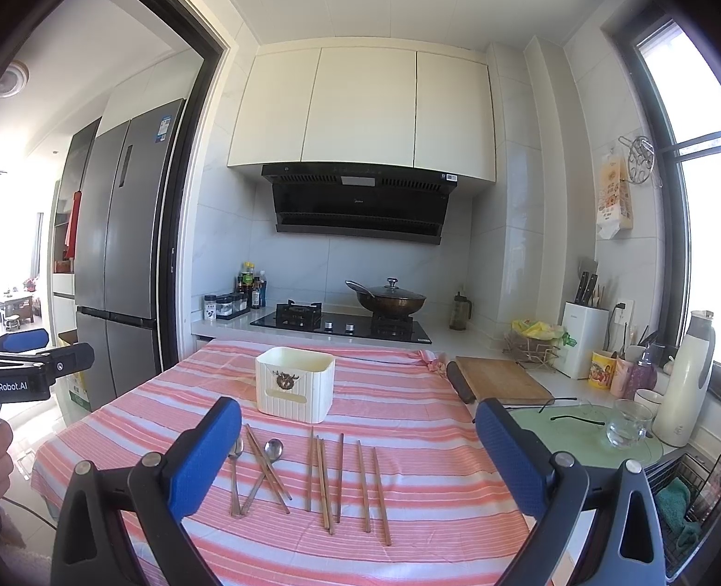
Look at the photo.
Of the spot at pixel (445, 153) and the spot at pixel (182, 168), the one sitting further away is the spot at pixel (445, 153).
The distance from the camera to the spot at pixel (440, 187) is one hundred twenty-one centimetres.
The spot at pixel (438, 161) has a depth from the camera of one hundred thirteen centimetres.
The spot at pixel (529, 352) lies at roughly eighty-seven centimetres from the camera.
Of the spot at pixel (445, 509) and the spot at pixel (326, 341), the more remote from the camera is the spot at pixel (326, 341).
